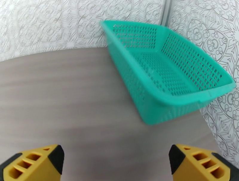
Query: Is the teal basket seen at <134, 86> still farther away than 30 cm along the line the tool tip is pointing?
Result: No.
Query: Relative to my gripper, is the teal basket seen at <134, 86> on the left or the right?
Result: The teal basket seen at <134, 86> lies to the gripper's right.
